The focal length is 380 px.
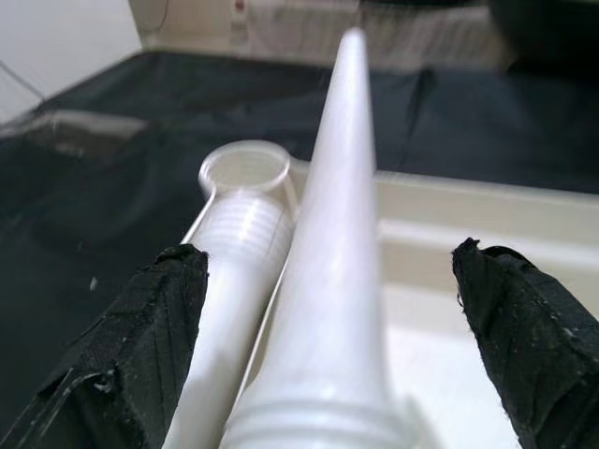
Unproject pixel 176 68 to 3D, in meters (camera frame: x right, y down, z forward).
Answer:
(-0.146, -0.182, 0.451)

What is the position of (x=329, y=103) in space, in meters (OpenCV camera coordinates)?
(0.018, -0.070, 0.225)

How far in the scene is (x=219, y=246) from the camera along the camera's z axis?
6.78 inches

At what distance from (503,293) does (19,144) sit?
1.229ft

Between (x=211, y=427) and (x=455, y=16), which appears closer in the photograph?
(x=211, y=427)

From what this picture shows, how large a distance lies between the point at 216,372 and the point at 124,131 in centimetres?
27.2

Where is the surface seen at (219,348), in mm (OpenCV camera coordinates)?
(-29, 46, 138)

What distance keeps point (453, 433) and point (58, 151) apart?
33.5cm

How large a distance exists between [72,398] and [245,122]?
0.31 metres

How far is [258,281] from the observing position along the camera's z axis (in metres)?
0.16

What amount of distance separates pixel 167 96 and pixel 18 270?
0.772 ft

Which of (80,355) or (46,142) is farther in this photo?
(46,142)

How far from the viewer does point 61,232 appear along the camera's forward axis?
0.780 ft

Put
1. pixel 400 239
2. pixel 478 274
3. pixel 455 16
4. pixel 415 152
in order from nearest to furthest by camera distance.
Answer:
pixel 478 274
pixel 400 239
pixel 415 152
pixel 455 16

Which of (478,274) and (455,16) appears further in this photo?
(455,16)

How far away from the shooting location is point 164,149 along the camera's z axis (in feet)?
1.02

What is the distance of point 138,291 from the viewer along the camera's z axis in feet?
0.25

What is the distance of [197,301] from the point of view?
96 mm

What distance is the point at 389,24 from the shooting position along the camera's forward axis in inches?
27.30

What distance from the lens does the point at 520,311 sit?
0.08m

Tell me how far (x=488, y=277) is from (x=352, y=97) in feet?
0.52

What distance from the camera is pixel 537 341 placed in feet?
0.23

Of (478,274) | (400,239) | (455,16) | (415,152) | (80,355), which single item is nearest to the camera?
(80,355)
